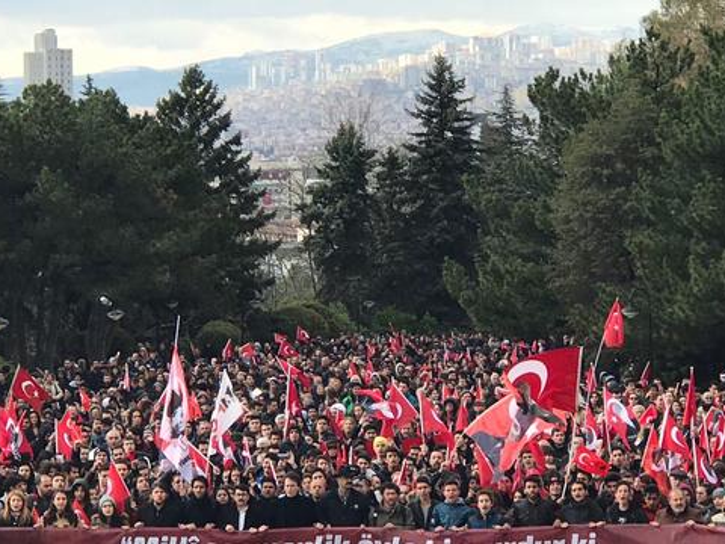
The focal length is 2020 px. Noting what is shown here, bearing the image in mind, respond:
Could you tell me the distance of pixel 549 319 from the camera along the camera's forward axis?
58.3 meters

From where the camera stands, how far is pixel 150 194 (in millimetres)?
62929

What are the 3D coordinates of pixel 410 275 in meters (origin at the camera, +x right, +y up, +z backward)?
(1.86, -0.15, -78.98)

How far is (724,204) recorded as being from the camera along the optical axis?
4198cm

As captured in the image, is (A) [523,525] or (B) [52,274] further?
(B) [52,274]

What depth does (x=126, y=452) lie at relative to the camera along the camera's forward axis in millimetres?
22374

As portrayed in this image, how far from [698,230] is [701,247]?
92 cm

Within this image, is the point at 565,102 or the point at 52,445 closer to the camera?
the point at 52,445

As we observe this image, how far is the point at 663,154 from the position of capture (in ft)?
156

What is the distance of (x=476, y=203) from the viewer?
68.0 m

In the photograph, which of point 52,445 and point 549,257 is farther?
point 549,257

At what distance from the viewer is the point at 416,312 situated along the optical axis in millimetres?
79039

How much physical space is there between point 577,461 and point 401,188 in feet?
194

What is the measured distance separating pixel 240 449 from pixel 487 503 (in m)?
7.71

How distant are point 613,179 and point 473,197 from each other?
14483mm

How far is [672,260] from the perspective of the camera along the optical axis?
45.2 metres

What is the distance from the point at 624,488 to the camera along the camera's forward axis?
1754 cm

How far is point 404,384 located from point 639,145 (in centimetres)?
2071

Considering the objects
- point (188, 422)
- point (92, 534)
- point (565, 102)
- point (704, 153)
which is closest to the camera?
point (92, 534)

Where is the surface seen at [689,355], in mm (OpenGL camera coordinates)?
(7706, -1976, -47599)

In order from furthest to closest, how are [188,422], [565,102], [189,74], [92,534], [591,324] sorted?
[189,74] > [565,102] > [591,324] > [188,422] > [92,534]

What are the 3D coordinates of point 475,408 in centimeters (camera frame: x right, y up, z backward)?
(160, -194, -2877)

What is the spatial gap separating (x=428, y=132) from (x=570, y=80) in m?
18.1
